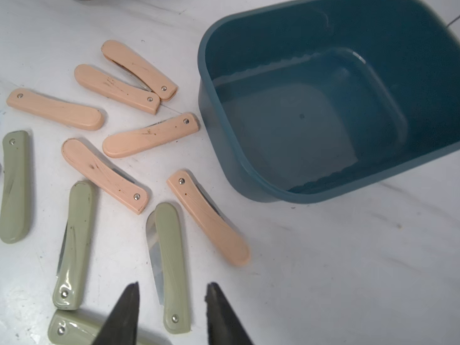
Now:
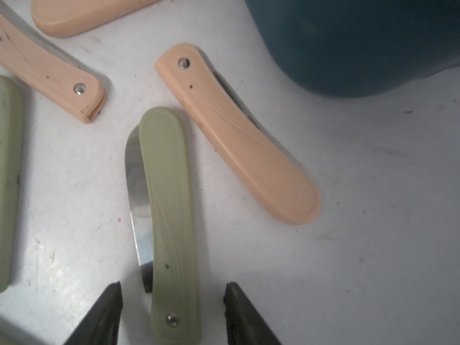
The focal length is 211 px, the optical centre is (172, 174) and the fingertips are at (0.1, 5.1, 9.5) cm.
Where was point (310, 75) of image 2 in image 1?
[244, 192]
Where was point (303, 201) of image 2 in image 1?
[242, 254]
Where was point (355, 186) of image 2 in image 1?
[269, 246]
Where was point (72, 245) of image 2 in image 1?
[120, 278]
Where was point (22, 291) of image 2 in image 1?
[90, 305]
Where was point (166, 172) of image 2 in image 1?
[171, 238]
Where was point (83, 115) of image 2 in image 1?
[139, 211]
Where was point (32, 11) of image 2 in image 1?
[103, 145]
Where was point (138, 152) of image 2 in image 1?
[156, 226]
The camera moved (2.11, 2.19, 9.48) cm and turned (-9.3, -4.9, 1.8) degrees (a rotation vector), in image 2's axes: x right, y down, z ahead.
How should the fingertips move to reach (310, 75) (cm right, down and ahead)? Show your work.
Same point in image 1: (244, 192)
Lens distortion: small, but non-square pixels can throw off triangulation
Estimated depth ≈ 9.3 cm
Right of the camera ≈ 6.1 cm
Down from the camera ≈ -4.1 cm
Offset = (right, down, depth) - fingertips = (6.1, -4.1, 9.3) - (0.1, 5.1, 9.5) = (6.0, -9.2, -0.2) cm
Between the fingers? no
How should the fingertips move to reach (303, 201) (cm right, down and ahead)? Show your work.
Same point in image 1: (242, 254)
Lens distortion: small
With the camera's turn undone = (242, 254) rotated by (9.3, 4.9, -1.8) degrees = (261, 216)
Parallax in x = 261 - 303 = -42 px
Pixels from centre = 261 - 172 = 89 px
Depth = (focal length * move right - pixels from centre * move ahead) / parallax = (211 * 2.11 - 89 * 9.48) / (-42) = (445.21 - 843.72) / (-42) = -398.51 / (-42) = 9.5 cm
Right of the camera = (x - centre x) * depth / focal length = (303 - 172) * 9.5 / 211 = 5.9 cm
Down from the camera = (y - centre y) * depth / focal length = (201 - 174) * 9.5 / 211 = 1.2 cm
Offset = (right, down, depth) - fingertips = (5.9, 1.2, 9.5) - (0.1, 5.1, 9.5) = (5.8, -3.9, 0.0) cm
Between the fingers? no
